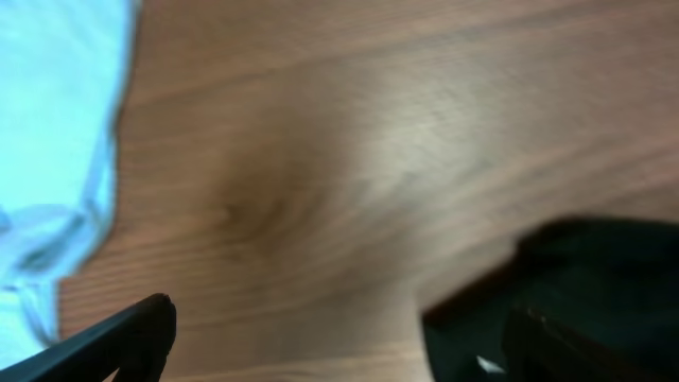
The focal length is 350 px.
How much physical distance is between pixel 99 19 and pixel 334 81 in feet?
0.546

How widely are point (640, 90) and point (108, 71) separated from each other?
361mm

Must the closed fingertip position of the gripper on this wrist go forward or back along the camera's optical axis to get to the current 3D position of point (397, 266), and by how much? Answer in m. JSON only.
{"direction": "forward", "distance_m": 0.149}

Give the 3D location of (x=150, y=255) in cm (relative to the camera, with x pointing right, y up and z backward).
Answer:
(-14.2, -4.7, -25.5)

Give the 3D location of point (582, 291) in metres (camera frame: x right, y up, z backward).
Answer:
(0.167, -0.069, -0.235)

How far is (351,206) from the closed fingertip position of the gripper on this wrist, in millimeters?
150

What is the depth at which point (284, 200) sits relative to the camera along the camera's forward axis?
24.6 cm

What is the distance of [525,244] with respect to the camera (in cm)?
23.8

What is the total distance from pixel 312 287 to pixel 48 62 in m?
0.243

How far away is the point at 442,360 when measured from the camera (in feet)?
0.811

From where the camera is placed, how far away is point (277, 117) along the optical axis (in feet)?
0.793

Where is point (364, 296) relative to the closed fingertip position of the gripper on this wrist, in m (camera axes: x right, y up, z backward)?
(0.018, -0.042, -0.153)

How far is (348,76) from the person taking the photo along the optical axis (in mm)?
237

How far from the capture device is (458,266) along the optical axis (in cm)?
24.2

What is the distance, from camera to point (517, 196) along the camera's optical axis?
0.774 ft

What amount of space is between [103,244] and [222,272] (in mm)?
93

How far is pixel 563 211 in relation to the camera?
23.5 cm

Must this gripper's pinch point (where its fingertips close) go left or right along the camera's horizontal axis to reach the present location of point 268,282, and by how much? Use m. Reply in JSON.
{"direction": "left", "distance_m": 0.051}

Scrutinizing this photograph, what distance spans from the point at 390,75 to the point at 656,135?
181 mm

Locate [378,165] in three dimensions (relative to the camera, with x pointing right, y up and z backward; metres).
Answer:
(0.026, 0.019, -0.240)

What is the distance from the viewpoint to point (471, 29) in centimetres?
22.9

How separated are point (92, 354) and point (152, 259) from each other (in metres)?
0.213

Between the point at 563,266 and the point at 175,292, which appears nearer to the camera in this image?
the point at 563,266
